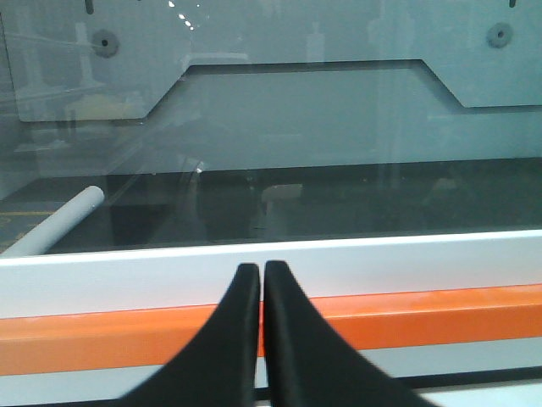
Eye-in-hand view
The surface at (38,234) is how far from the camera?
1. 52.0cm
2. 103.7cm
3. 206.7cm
1
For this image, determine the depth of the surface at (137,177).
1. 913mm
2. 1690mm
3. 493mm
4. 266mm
1
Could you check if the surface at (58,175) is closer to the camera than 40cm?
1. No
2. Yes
1
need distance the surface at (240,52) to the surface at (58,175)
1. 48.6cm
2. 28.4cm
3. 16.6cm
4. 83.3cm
1
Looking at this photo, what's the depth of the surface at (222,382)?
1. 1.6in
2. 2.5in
2
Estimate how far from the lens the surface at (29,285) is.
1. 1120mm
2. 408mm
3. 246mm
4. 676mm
3
